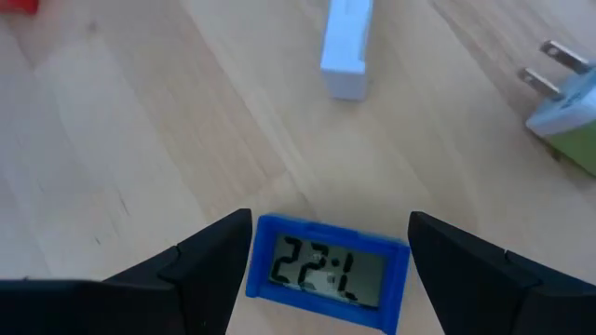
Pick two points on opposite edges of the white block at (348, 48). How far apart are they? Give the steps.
Real size ≈ 1.5 cm
Edges: (322, 47), (365, 50)
Size in pixels = √((365 − 322)² + (50 − 47)²) = 43 px
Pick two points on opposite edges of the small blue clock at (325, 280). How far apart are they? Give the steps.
Real size ≈ 3.6 cm
Edges: (318, 312), (337, 227)
Size in pixels = √((337 − 318)² + (312 − 227)²) = 87 px
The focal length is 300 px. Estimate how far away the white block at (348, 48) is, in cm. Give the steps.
Distance = focal length × real size / size in pixels = 300 × 1.5 / 43 = 10.5 cm
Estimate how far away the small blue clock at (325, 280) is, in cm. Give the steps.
Distance = focal length × real size / size in pixels = 300 × 3.6 / 87 = 12.4 cm
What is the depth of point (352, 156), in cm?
13.6
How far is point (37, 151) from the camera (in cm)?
16.9
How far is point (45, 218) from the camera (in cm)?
16.6
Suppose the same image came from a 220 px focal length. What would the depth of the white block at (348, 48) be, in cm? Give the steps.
Distance = focal length × real size / size in pixels = 220 × 1.5 / 43 = 7.7 cm
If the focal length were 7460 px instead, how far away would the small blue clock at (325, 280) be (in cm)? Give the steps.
Distance = focal length × real size / size in pixels = 7460 × 3.6 / 87 = 308.7 cm
